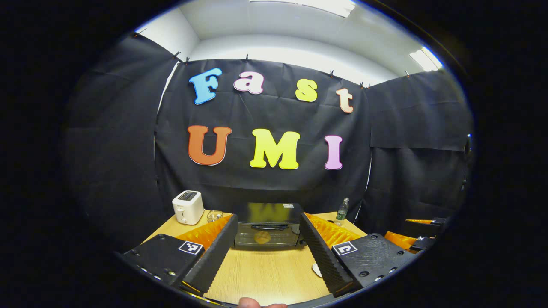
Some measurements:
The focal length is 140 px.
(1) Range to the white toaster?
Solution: approximately 52 centimeters
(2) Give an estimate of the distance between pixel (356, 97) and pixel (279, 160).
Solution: approximately 100 centimeters
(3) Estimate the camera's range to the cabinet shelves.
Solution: cabinet shelves not visible
